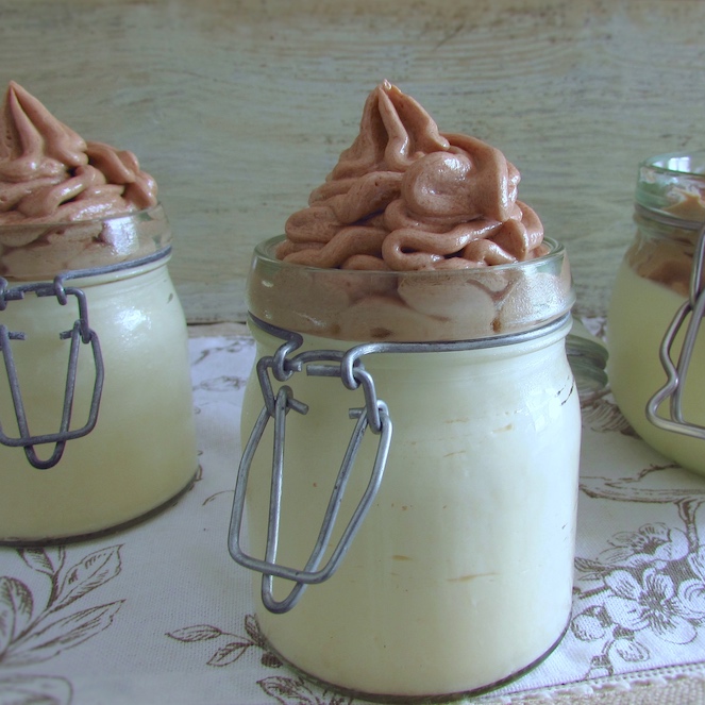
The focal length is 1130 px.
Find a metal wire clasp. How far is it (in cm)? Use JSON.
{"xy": [347, 466], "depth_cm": 24.3}
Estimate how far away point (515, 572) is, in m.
0.272
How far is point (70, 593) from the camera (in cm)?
31.5
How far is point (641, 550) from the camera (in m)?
0.338
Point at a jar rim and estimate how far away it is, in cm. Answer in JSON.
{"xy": [408, 299], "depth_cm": 25.2}
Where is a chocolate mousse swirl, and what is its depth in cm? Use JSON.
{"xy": [414, 200], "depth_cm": 26.2}
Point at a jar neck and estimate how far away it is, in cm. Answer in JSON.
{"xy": [436, 346], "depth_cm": 25.3}
